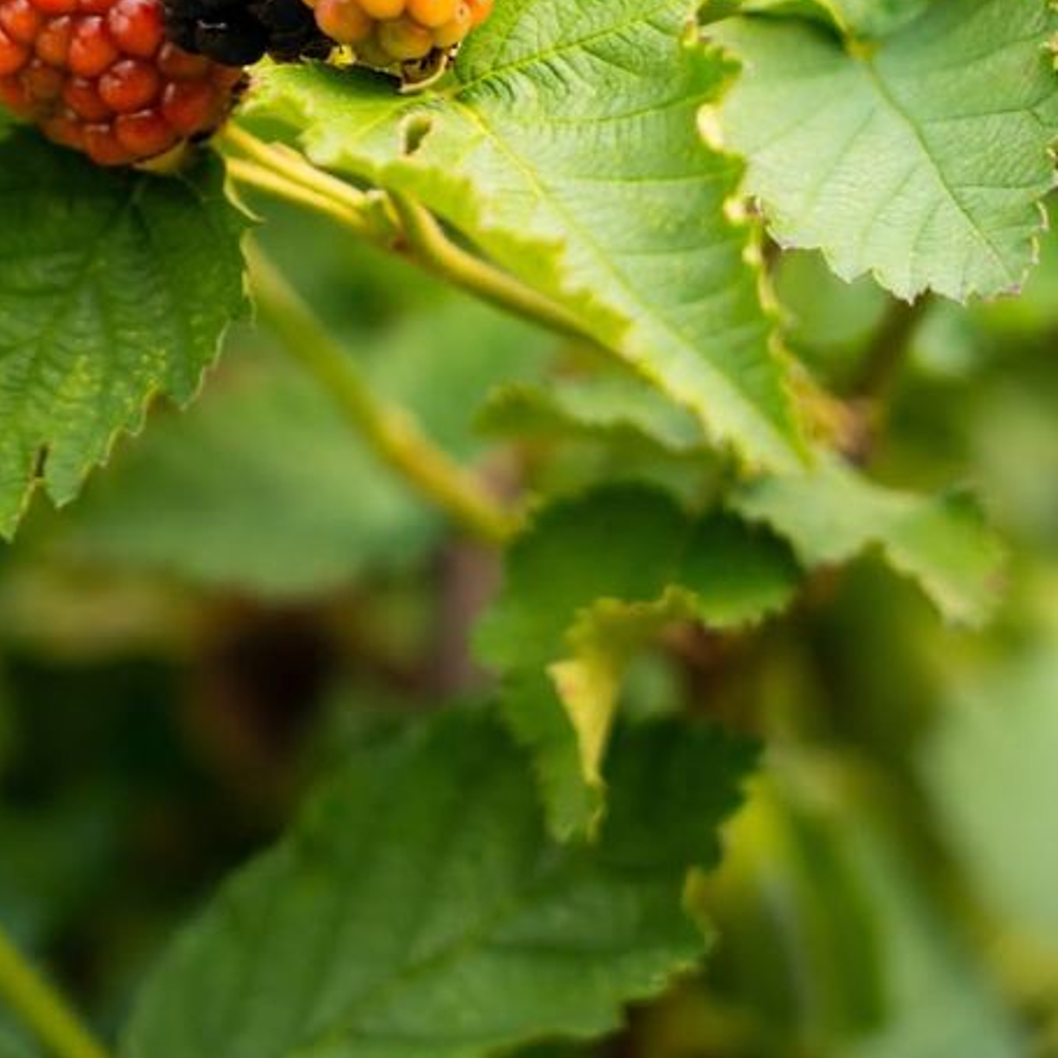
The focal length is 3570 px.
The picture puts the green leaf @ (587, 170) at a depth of 22 cm.
